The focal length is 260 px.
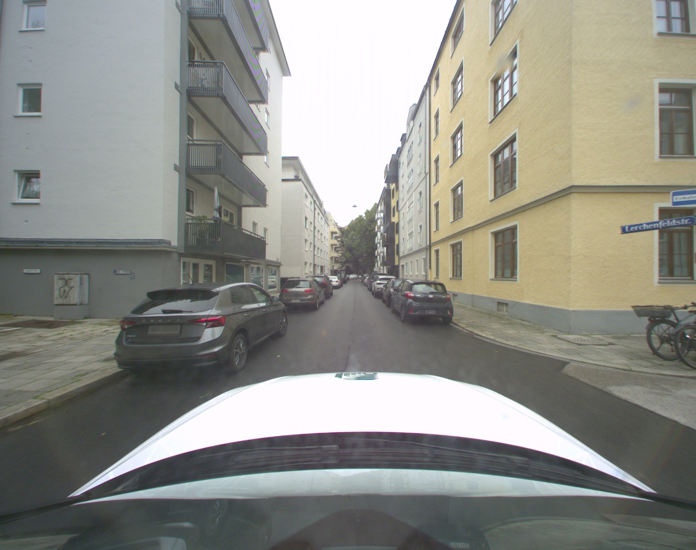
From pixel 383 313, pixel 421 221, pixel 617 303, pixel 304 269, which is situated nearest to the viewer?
pixel 617 303

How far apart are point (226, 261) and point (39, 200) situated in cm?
604

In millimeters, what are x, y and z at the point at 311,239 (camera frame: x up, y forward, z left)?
(4717, 36221, 5764)

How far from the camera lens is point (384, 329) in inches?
305

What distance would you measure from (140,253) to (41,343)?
3.48 m

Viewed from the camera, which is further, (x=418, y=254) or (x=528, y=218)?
(x=418, y=254)

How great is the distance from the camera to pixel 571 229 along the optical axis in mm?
7042

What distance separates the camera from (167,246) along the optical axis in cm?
849

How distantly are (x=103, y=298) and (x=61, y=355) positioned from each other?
4409mm

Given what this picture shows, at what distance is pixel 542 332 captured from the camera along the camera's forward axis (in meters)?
7.18

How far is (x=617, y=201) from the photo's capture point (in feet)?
23.1

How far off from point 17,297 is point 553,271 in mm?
16630

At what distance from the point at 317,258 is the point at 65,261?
109 ft

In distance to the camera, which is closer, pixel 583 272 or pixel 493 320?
pixel 583 272

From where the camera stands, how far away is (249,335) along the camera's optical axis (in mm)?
4781

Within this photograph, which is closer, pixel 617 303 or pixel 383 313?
pixel 617 303

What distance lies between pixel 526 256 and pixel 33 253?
16137 millimetres

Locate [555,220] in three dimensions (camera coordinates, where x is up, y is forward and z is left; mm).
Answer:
(1516, 7547, -5879)

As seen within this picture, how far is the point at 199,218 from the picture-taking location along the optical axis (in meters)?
9.96

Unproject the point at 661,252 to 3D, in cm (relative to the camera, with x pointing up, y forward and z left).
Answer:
(62, 766, -908)

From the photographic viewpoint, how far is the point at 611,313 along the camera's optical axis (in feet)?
22.8

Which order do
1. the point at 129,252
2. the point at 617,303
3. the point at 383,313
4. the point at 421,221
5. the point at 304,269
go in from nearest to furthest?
the point at 617,303
the point at 129,252
the point at 383,313
the point at 421,221
the point at 304,269

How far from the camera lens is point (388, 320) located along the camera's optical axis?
912 centimetres
